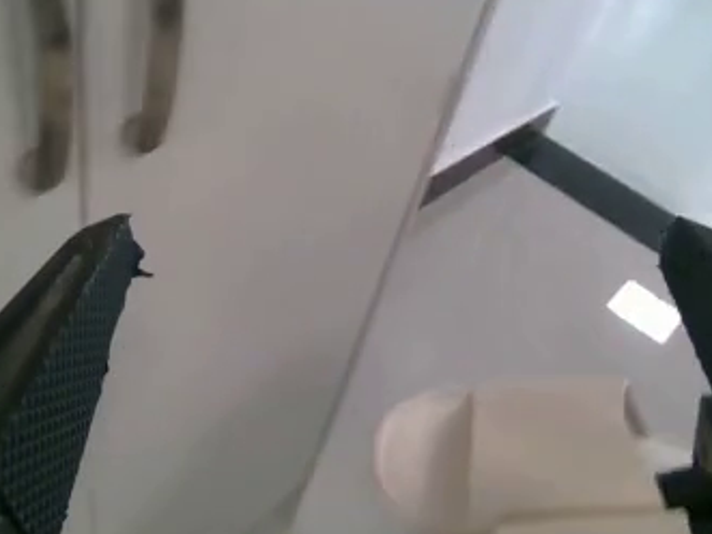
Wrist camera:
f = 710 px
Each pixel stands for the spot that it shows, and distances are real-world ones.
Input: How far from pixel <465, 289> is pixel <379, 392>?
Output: 1.0 feet
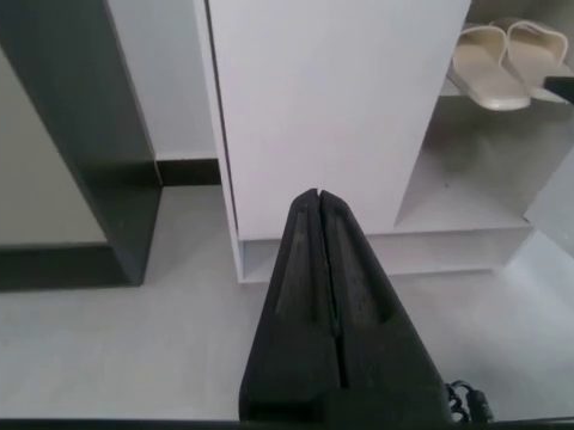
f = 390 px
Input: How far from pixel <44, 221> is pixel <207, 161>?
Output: 1.0 feet
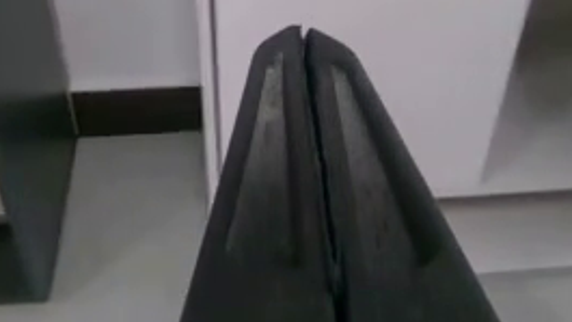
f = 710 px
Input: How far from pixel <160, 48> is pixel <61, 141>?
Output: 0.5 feet
